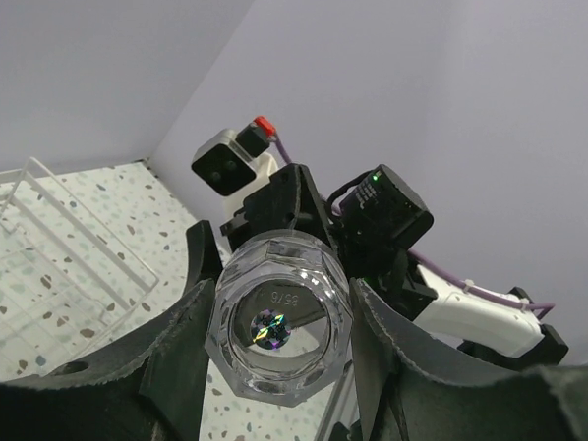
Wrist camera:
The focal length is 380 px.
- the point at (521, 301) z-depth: 17.8 inches
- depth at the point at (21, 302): 21.4 inches
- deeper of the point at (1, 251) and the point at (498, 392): the point at (1, 251)
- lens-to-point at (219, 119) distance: 36.5 inches
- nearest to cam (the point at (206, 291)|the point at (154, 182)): the point at (206, 291)
